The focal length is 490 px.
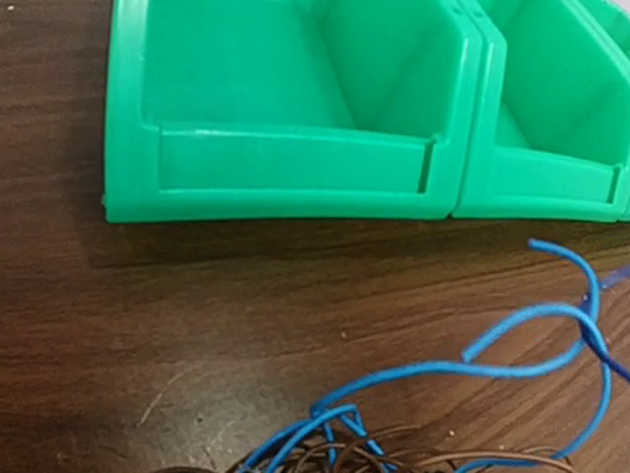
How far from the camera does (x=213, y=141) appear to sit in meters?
0.137

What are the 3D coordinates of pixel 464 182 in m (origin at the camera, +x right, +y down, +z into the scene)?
(0.054, -0.020, 0.173)

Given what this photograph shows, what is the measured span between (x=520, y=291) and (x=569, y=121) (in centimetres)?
10.8

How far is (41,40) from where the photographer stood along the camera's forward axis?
0.194m

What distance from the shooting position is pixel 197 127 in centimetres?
13.6

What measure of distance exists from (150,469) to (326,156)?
10.7 centimetres

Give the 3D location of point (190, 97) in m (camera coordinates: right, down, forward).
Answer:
(-0.053, -0.059, 0.201)

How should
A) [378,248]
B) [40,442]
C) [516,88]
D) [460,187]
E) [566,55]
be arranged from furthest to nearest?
[516,88], [566,55], [378,248], [460,187], [40,442]

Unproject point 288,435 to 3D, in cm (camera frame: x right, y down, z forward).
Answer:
(-0.8, 5.9, 13.9)

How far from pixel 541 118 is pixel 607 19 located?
0.148 meters

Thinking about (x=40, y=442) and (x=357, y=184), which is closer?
(x=40, y=442)

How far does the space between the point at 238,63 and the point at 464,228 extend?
13.1 centimetres

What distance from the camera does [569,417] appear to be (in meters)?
0.180

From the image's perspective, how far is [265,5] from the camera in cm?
25.9

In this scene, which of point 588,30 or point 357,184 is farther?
point 588,30

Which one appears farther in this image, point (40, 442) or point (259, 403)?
point (259, 403)

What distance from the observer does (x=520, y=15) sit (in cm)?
27.3

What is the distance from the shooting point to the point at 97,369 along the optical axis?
13.3cm

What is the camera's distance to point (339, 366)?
16.1 centimetres

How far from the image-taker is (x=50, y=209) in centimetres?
15.4

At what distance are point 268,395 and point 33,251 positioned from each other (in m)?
0.089

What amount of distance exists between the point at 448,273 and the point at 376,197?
0.058m

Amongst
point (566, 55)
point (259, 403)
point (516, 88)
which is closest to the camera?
point (259, 403)
